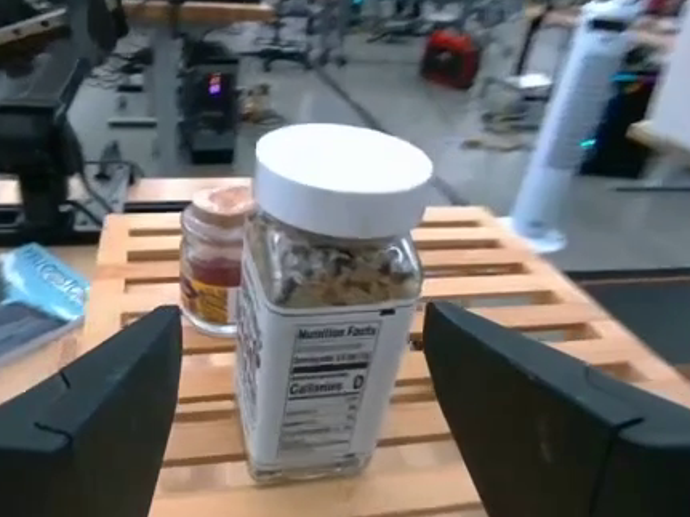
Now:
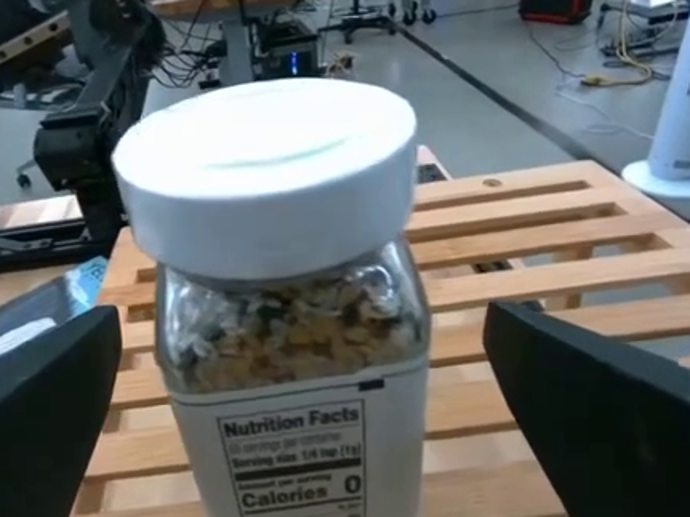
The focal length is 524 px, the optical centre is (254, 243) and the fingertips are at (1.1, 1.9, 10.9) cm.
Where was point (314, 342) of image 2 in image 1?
[362, 282]
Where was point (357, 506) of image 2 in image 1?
[356, 399]
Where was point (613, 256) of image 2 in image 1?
[493, 276]
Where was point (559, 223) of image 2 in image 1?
[458, 249]
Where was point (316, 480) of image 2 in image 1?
[338, 377]
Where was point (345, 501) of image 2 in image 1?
[350, 395]
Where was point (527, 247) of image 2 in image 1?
[436, 264]
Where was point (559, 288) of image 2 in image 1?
[458, 294]
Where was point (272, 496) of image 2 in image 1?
[309, 387]
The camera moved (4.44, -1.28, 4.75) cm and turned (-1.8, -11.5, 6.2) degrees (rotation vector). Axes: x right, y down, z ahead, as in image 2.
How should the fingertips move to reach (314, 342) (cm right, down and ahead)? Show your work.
Match in image 1: (362, 282)
Lens distortion: small
Corrected for the turn = (362, 282) rotated by (1.8, 11.5, -6.2) degrees = (481, 249)
Parallax in x = 481 − 314 = 167 px
Pixels from centre = 481 − 254 = 227 px
Depth = (focal length × move right − pixels from centre × move ahead) ÷ parallax = (524 × 4.44 − 227 × 4.75) ÷ 167 = (2326.56 − 1078.25) ÷ 167 = 1248.31 ÷ 167 = 7.5 cm
Right of the camera = (x − centre x) × depth ÷ focal length = (314 − 254) × 7.5 ÷ 524 = 0.9 cm
Down from the camera = (y − centre y) × depth ÷ focal length = (342 − 243) × 7.5 ÷ 524 = 1.4 cm
Offset = (right, down, depth) − fingertips = (0.9, 1.4, 7.5) − (1.1, 1.9, 10.9) = (-0.2, -0.5, -3.4) cm
Between the fingers? maybe
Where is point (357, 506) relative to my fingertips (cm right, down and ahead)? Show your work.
Match in image 1: (356, 399)
Lens distortion: small
Corrected for the turn = (356, 399) rotated by (1.8, 11.5, -6.2) degrees = (486, 372)
Parallax in y = 372 − 506 = -134 px
Pixels from centre = 372 − 243 = 129 px
Depth = (focal length × move down − pixels from centre × move ahead) ÷ parallax = (524 × (-1.28) − 129 × 4.75) ÷ (-134) = (-670.72 − 612.75) ÷ (-134) = -1283.47 ÷ (-134) = 9.6 cm
Right of the camera = (x − centre x) × depth ÷ focal length = (357 − 254) × 9.6 ÷ 524 = 1.9 cm
Down from the camera = (y − centre y) × depth ÷ focal length = (506 − 243) × 9.6 ÷ 524 = 4.8 cm
Offset = (right, down, depth) − fingertips = (1.9, 4.8, 9.6) − (1.1, 1.9, 10.9) = (0.8, 2.9, -1.3) cm
Between the fingers? no
